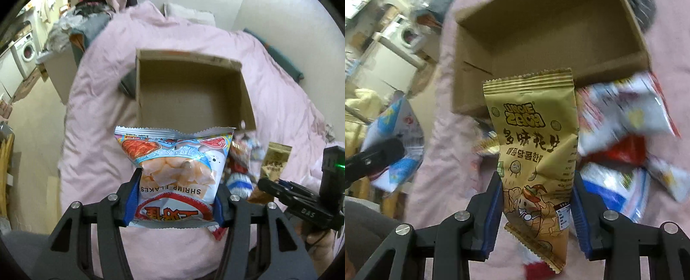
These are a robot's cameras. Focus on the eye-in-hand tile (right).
Prompt: Am I right that the gold peanut packet at column 536, row 150 is closer to the camera than the point at column 580, row 9, or not?
Response: Yes.

Prompt: Tell me the distance from the viewpoint to the point at column 372, row 157.
Response: About 0.142 m.

Prompt: Is it the point at column 566, row 82 or the point at column 627, row 181 that's closer to the camera?
Response: The point at column 566, row 82.

